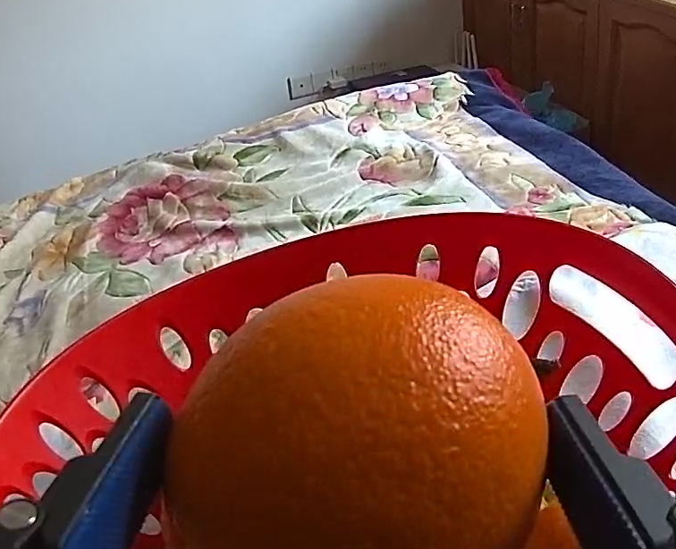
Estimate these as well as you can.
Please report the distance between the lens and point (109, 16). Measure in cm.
156.9cm.
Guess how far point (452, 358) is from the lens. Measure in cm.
8.9cm.
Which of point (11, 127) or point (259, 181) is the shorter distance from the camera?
Point (259, 181).
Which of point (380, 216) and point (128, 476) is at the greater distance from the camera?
Point (380, 216).
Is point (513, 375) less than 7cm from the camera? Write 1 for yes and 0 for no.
0
